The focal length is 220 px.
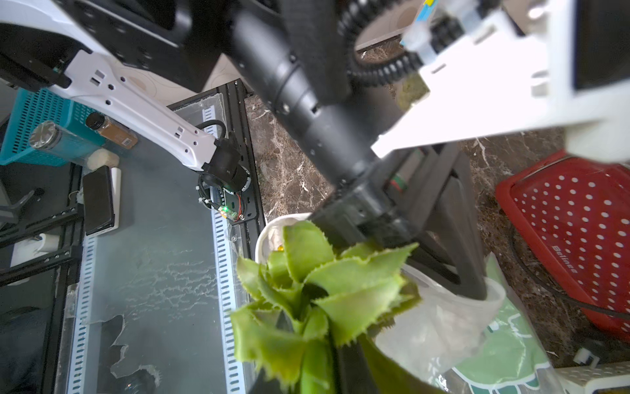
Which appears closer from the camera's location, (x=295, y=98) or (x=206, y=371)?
(x=295, y=98)

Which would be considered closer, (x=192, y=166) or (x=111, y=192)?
(x=192, y=166)

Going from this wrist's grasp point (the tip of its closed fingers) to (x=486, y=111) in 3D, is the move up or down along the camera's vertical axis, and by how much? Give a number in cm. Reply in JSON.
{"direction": "up", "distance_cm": 7.6}

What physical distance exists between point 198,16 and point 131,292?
0.639m

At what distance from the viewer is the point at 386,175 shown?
8.6 cm

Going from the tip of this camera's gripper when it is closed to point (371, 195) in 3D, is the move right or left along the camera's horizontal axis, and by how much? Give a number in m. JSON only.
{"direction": "right", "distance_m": 0.021}

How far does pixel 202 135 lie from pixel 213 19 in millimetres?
320

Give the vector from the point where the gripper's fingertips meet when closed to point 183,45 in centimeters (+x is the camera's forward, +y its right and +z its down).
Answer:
(0.9, -6.2, -11.7)

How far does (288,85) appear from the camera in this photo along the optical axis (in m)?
0.111

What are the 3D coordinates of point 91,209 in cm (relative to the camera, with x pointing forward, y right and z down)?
(58.7, -59.5, 3.4)

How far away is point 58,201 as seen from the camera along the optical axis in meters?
0.653

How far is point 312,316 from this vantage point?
0.078m

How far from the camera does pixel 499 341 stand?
31.4 centimetres

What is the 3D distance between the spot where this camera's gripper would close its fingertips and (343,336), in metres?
0.029

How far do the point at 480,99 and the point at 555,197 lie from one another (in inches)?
15.41

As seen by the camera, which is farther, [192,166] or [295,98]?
[192,166]

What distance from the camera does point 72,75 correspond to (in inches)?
9.94

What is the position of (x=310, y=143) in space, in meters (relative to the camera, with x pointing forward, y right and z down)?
(0.119, -0.002, -0.026)

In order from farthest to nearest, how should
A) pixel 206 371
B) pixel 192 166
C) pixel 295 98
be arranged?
pixel 206 371 > pixel 192 166 > pixel 295 98

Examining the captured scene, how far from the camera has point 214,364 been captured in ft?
1.457

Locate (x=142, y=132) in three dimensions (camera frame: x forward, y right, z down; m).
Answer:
(0.330, -0.257, -0.088)

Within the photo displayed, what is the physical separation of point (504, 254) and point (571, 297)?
0.326 feet

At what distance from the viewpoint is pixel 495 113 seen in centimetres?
6.9

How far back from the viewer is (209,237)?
1.735ft

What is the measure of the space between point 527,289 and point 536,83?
48.9cm

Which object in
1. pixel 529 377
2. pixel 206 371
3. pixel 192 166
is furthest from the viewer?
pixel 206 371

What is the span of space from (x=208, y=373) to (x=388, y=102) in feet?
1.831
